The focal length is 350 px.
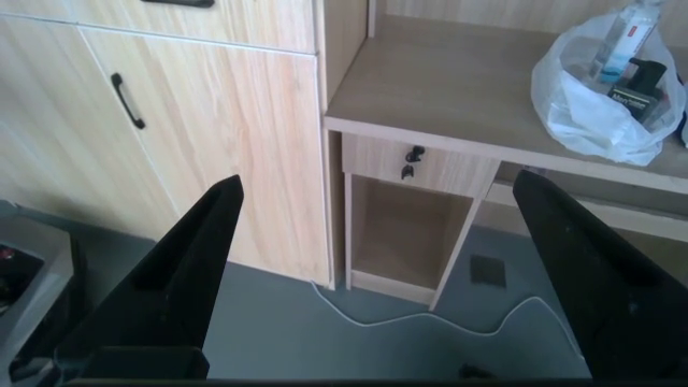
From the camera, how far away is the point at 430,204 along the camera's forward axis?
1206 millimetres

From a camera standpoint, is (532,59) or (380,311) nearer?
(532,59)

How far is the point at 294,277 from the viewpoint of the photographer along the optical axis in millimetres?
1122

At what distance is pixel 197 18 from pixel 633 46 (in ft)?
2.387

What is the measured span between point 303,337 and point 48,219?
1.014m

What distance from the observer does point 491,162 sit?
639 mm

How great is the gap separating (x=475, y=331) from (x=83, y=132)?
1193 millimetres

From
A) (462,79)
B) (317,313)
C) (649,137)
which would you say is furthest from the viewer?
(317,313)

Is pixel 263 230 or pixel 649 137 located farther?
pixel 263 230

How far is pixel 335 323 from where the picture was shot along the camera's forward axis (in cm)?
108.3

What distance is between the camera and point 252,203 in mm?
883

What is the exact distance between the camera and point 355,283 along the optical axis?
44.43 inches

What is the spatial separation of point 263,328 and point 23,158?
852mm

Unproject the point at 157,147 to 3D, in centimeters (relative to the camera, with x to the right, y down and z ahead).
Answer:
(-42.3, -11.9, 82.3)

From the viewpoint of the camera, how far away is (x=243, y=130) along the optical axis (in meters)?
0.720

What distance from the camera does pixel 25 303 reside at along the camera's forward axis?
0.909 metres

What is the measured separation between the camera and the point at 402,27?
2.847ft

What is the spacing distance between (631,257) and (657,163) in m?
0.666

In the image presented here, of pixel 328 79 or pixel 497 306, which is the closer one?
pixel 328 79

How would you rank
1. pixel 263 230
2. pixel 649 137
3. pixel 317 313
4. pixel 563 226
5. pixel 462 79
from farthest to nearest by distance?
pixel 317 313 → pixel 263 230 → pixel 462 79 → pixel 649 137 → pixel 563 226

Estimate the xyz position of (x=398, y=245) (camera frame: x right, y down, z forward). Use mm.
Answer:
(181, 146, 1119)

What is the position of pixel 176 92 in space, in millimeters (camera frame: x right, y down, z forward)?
(-319, -207, 692)

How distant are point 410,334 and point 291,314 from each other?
0.364m
